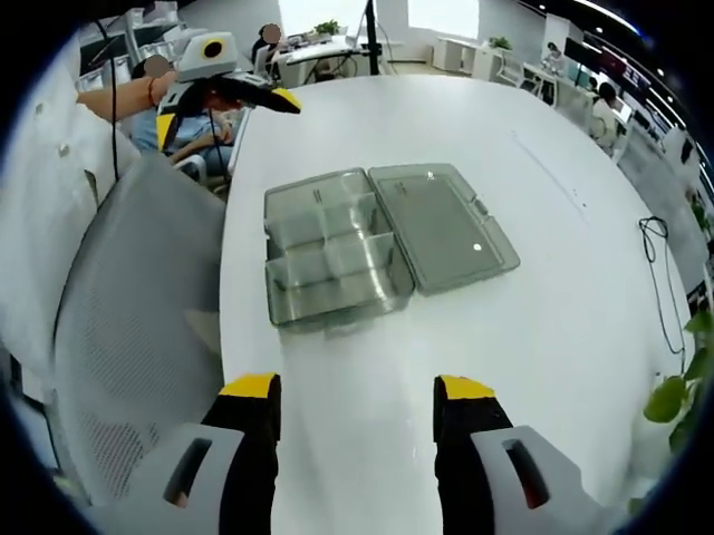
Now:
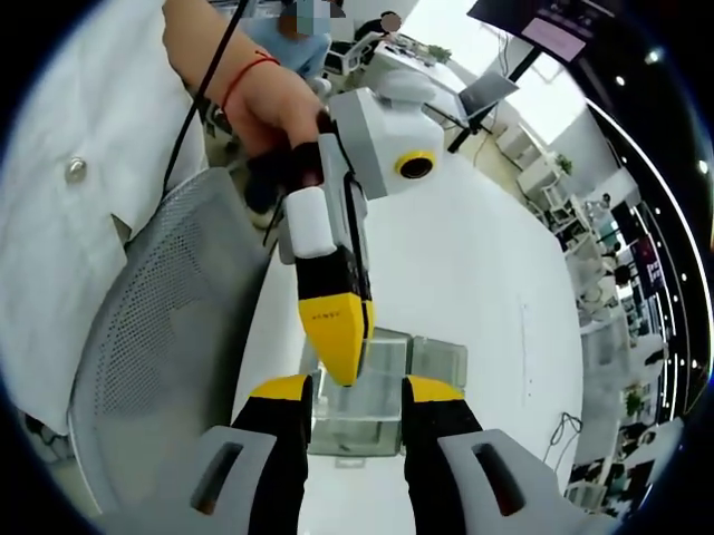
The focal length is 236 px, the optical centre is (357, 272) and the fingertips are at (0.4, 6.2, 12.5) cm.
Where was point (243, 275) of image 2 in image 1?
[210, 227]
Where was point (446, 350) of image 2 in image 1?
[428, 176]
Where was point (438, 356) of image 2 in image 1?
[420, 184]
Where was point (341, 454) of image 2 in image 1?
[332, 317]
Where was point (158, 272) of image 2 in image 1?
[122, 248]
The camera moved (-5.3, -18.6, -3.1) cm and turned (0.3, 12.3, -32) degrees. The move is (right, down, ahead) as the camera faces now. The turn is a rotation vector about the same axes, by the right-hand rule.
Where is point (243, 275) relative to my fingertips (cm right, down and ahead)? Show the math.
Match in image 1: (210, 227)
Lens distortion: too large to triangulate
Depth by eye ≈ 26.5 cm
Right of the camera ≈ -13.9 cm
Down from the camera ≈ 0.4 cm
Offset = (right, down, depth) - fingertips = (-13.9, 0.4, 26.5) - (0.4, 6.2, 12.5) = (-14.3, -5.8, 14.0) cm
Would the fingertips close on that exact spot? no
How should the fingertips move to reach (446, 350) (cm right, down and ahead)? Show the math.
Match in image 1: (428, 176)
Lens distortion: too large to triangulate
Depth by eye ≈ 31.8 cm
Right of the camera ≈ 13.1 cm
Down from the camera ≈ 11.6 cm
Offset = (right, down, depth) - fingertips = (13.1, 11.6, 31.8) - (0.4, 6.2, 12.5) = (12.7, 5.4, 19.3) cm
Would the fingertips close on that exact spot? no
